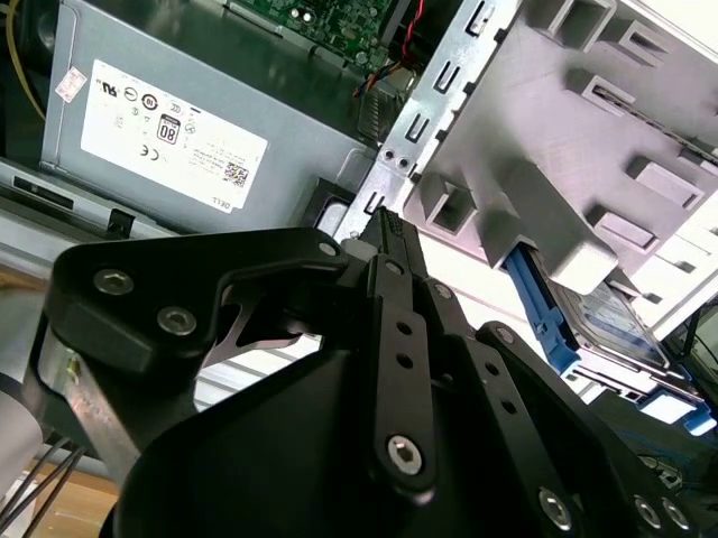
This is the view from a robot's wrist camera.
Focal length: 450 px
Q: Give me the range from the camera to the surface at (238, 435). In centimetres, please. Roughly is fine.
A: About 6 cm.
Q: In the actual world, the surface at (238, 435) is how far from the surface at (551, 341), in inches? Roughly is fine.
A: About 10 in.
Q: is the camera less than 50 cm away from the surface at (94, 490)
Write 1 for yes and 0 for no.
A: 0
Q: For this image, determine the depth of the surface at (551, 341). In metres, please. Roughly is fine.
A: About 0.27 m.
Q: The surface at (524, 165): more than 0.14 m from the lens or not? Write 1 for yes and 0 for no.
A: 1
